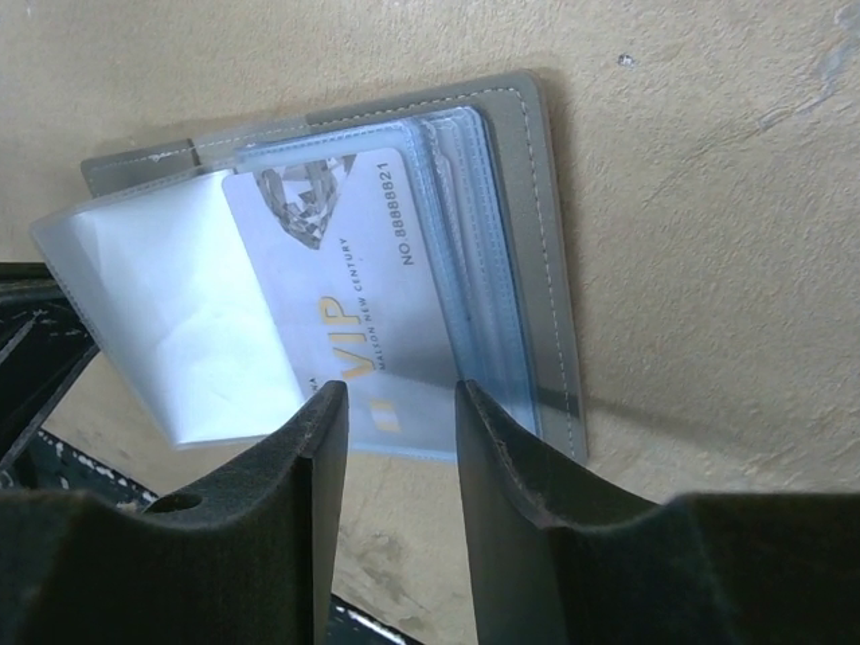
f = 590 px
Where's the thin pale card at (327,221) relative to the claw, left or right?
Left.
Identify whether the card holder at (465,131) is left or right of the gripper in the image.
Right.
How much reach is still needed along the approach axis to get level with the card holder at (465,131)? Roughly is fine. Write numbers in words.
Three centimetres.
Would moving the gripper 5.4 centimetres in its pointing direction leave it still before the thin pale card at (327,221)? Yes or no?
No.
